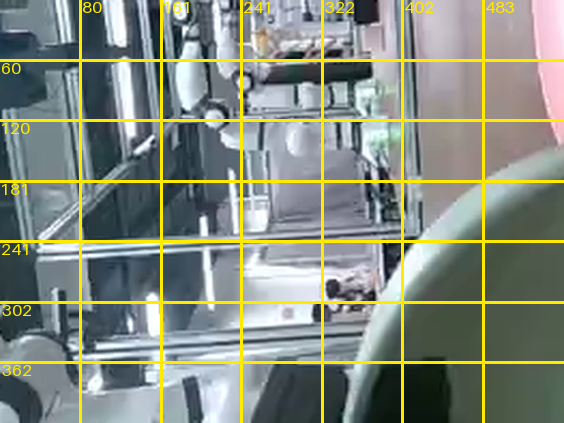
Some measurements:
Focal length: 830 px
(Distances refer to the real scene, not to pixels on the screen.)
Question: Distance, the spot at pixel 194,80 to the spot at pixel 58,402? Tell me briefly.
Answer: Around 2.20 metres.

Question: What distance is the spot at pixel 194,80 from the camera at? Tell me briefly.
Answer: I'd estimate 3.34 metres.

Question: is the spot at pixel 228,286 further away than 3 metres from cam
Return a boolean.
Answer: true

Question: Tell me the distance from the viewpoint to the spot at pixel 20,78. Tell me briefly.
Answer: It's about 1.12 metres away.

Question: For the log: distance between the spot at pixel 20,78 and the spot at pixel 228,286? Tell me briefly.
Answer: roughly 6.35 metres

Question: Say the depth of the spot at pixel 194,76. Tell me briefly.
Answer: Looks like 3.34 metres.

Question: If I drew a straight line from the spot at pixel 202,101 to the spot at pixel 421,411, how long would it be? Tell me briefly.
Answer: It's about 3.26 metres.

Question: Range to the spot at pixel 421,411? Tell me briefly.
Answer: I'd estimate 0.13 metres.

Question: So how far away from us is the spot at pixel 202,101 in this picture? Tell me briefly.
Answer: Depth: 3.34 metres.

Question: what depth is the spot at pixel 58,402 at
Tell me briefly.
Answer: Looks like 1.30 metres.

